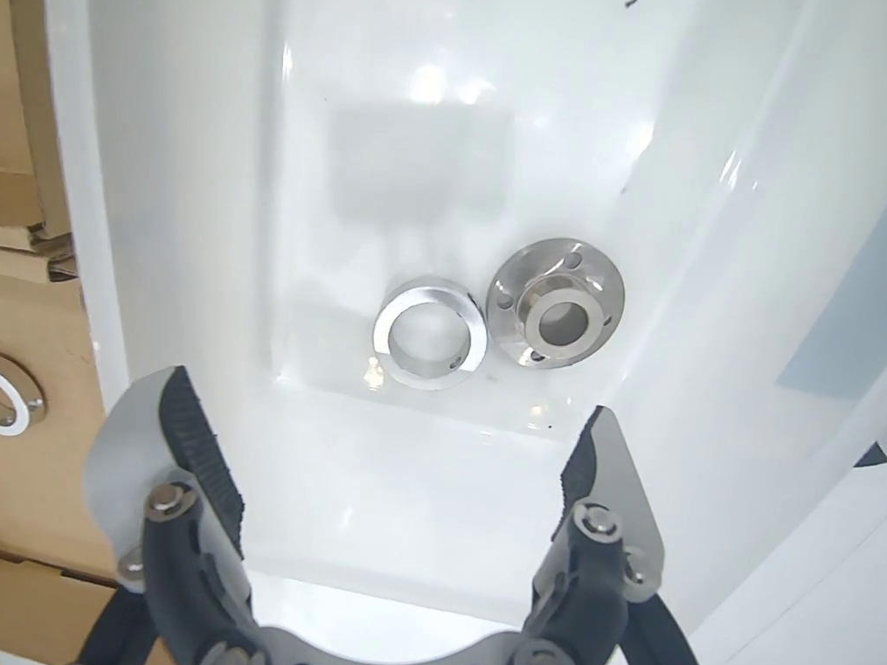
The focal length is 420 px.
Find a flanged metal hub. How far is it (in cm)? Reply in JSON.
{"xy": [556, 301], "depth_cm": 15.6}
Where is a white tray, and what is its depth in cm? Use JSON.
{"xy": [404, 144], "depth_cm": 15.6}
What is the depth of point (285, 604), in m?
0.33
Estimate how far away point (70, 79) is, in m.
0.09
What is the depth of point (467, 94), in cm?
14.6
